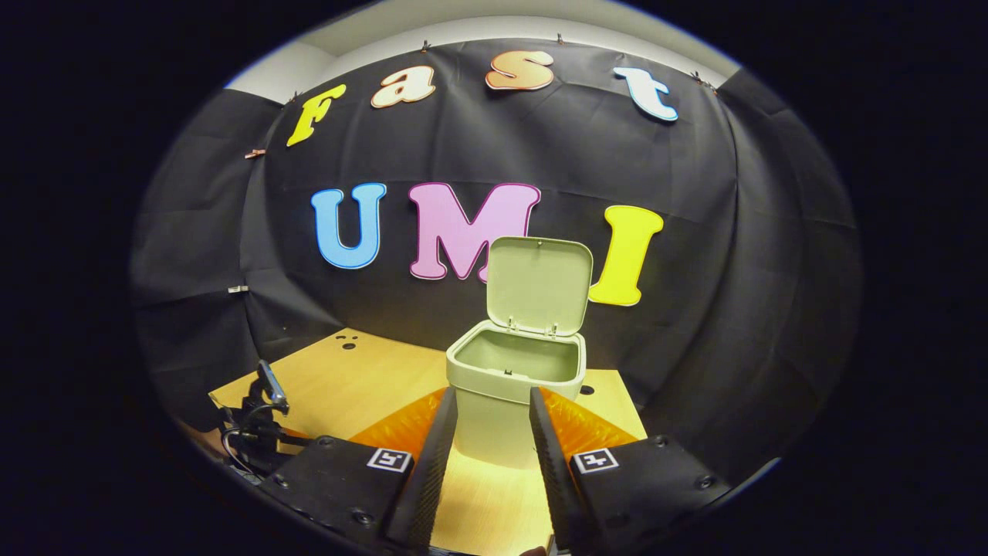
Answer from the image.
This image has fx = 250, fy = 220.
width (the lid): 7.5 inches
